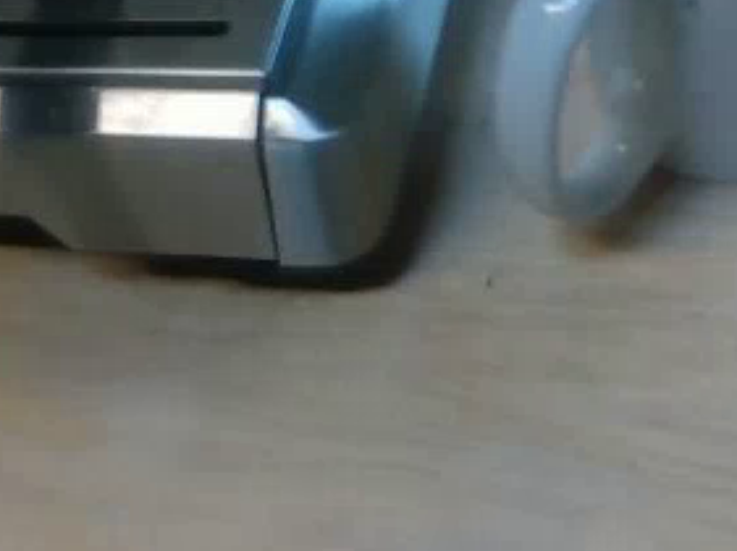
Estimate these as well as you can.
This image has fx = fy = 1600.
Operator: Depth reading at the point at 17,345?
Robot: Somewhere near 41.3 centimetres.
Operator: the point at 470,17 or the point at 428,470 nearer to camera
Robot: Pretty sure it's the point at 428,470.
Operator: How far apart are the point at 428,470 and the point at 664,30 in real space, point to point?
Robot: ~11.1 centimetres
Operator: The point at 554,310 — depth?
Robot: Roughly 38.7 centimetres.
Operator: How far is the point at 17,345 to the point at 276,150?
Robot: The distance is about 9.5 centimetres.
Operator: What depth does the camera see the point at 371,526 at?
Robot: About 36.2 centimetres.
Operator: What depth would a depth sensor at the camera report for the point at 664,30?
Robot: Depth: 35.7 centimetres.
